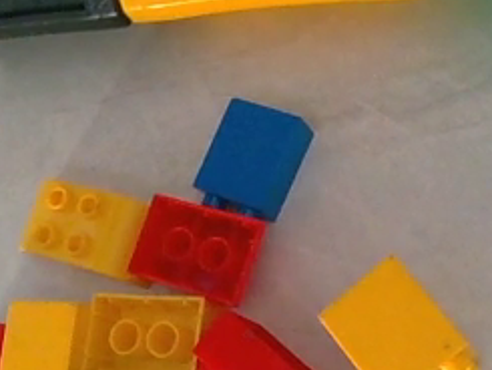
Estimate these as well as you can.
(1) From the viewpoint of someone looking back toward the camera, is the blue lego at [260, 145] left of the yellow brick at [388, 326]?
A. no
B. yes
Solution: A.
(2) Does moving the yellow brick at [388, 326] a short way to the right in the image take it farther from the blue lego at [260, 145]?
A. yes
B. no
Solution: A.
